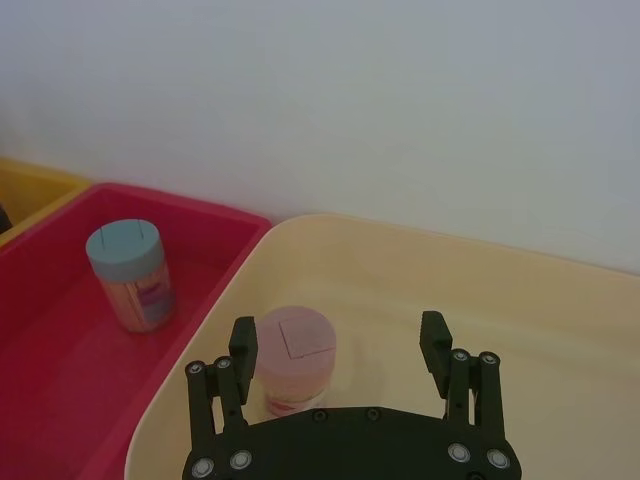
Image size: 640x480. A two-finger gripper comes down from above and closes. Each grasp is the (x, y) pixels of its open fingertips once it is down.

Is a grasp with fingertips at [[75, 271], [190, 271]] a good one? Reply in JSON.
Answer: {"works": true}

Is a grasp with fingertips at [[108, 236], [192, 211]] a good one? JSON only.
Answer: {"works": false, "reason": "misses"}

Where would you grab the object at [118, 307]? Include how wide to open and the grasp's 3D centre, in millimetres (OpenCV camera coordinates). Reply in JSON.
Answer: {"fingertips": [[83, 287], [179, 254]], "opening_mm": 71, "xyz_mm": [-143, 23, 298]}

